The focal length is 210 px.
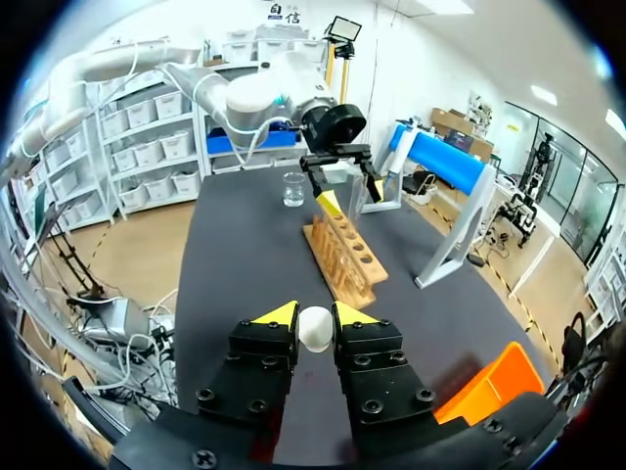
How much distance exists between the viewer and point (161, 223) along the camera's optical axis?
1.649 meters

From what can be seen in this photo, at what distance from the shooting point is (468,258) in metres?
1.539

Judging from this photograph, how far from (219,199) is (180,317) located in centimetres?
41.4

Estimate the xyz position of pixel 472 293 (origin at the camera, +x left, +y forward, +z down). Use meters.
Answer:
(-0.366, 0.366, 0.151)

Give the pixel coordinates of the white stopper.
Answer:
[315, 329]

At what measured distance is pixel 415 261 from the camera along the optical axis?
446mm

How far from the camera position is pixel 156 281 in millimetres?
1144

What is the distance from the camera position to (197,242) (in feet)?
1.472

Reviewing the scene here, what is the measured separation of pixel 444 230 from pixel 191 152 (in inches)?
106.40

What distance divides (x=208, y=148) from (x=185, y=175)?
0.397 metres

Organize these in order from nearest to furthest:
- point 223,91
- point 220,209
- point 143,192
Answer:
point 223,91
point 220,209
point 143,192

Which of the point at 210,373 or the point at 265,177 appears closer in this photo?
the point at 210,373

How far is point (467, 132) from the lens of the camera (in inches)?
107.51

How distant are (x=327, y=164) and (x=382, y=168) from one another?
249 mm

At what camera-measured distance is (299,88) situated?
1.045 feet

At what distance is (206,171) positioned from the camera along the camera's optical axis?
175.4 cm

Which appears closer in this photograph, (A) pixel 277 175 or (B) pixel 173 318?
(A) pixel 277 175

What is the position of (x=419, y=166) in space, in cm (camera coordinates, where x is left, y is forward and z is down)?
(-119.5, 214.1, -72.7)
